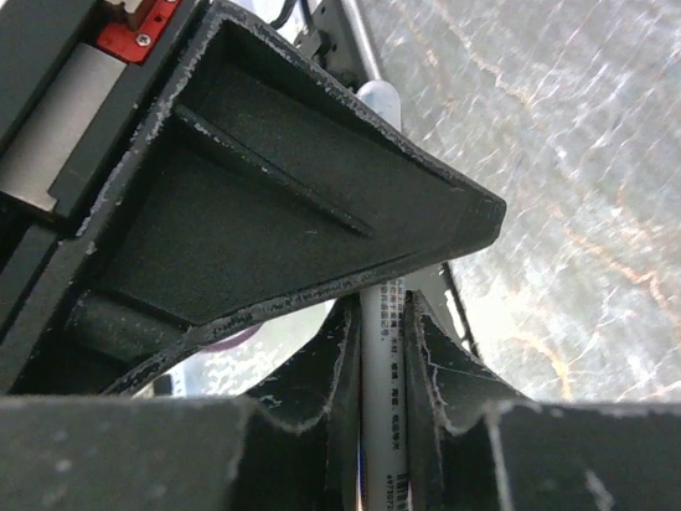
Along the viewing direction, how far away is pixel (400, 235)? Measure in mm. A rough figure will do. roughly 119mm
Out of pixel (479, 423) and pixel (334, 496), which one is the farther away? pixel (334, 496)
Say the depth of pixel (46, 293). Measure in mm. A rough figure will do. roughly 85mm
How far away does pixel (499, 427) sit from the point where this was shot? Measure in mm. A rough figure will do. roughly 36mm
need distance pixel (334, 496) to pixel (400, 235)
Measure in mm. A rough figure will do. roughly 63mm
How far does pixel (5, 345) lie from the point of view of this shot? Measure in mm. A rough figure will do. roughly 83mm
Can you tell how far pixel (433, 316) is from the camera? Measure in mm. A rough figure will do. roughly 120mm
